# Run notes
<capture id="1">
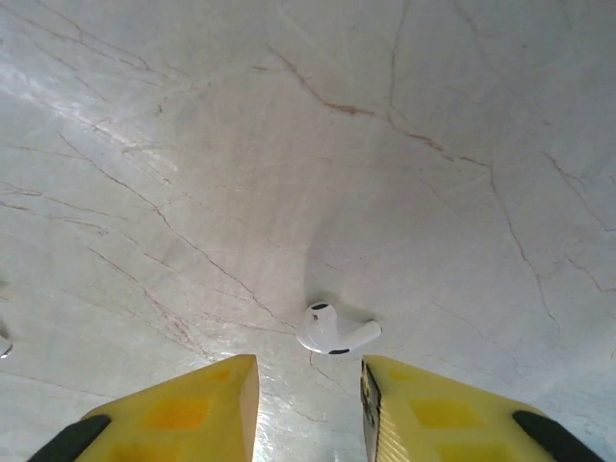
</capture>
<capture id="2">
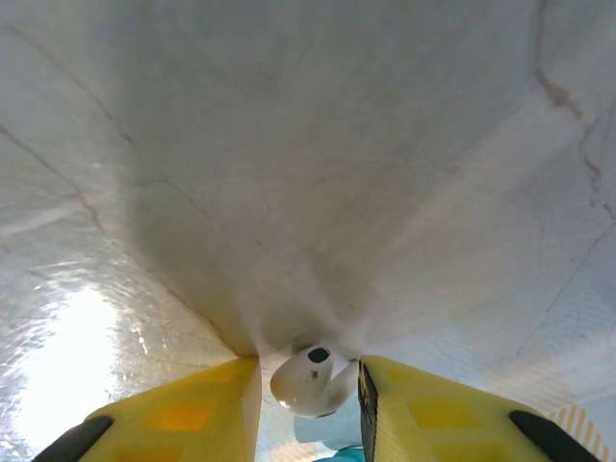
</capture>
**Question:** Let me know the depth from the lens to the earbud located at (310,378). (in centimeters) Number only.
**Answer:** 8.7

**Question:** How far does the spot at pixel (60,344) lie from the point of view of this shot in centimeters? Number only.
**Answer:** 6.4

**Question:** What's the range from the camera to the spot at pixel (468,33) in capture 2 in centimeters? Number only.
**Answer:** 3.5

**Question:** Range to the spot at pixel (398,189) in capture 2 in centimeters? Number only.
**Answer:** 5.1

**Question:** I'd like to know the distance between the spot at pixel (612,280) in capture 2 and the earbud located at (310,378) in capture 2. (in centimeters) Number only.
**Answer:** 8.7

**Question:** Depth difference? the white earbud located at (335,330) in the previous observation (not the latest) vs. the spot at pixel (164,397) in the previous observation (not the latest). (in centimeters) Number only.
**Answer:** 6.0

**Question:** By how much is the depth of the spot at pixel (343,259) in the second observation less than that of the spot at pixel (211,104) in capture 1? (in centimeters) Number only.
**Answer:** 2.4

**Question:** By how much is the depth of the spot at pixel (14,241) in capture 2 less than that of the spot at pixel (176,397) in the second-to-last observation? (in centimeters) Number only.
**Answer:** 2.7

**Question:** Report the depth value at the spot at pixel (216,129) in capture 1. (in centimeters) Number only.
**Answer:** 9.0

